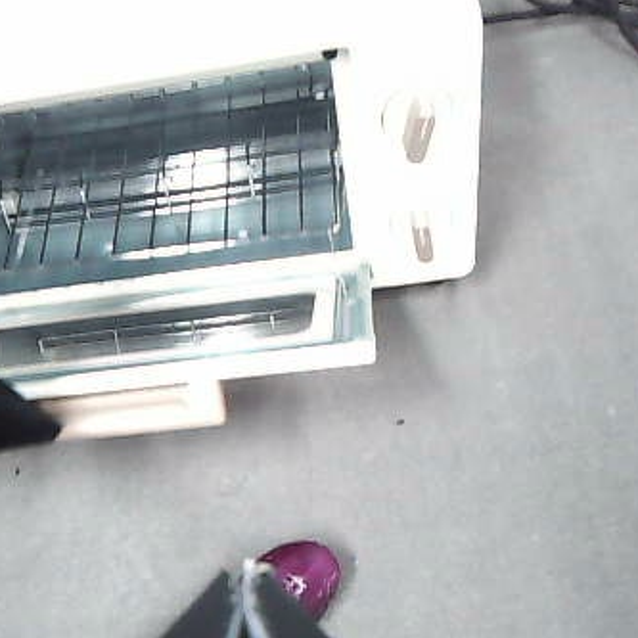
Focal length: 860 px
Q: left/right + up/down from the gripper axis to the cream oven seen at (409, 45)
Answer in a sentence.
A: For the TCP to aim directly at the cream oven seen at (409, 45), the required in-plane correction is 7.7 cm to the right and 9.1 cm up.
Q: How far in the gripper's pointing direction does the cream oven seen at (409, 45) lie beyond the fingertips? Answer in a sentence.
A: Counting only the direction the gripper points, the cream oven seen at (409, 45) is ahead of the jaw tips by 34.1 cm.
